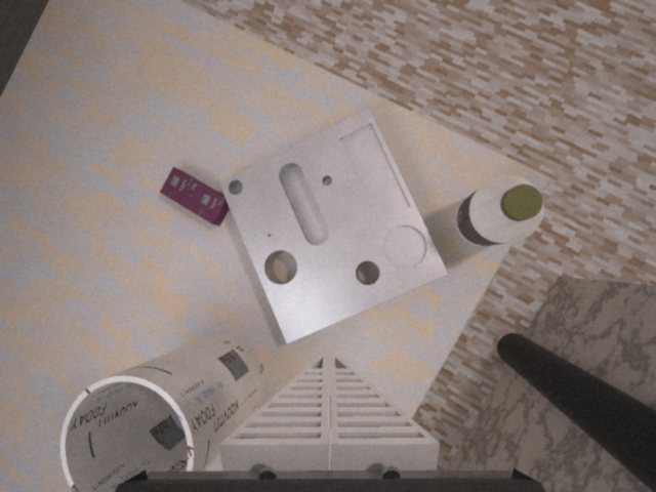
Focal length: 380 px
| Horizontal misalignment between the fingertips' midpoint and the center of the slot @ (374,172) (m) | 0.152 |
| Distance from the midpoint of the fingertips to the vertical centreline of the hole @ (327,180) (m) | 0.151 |
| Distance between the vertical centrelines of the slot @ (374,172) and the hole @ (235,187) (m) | 0.172 |
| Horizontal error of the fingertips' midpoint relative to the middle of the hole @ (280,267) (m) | 0.111 |
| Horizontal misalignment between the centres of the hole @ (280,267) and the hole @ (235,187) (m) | 0.115 |
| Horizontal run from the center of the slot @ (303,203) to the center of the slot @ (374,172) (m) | 0.092 |
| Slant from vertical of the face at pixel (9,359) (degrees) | 90 |
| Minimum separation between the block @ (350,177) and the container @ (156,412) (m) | 0.054 |
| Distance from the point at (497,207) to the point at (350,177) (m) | 0.174 |
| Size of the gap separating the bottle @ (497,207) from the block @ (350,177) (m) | 0.035 |
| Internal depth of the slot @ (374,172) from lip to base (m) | 0.003 |
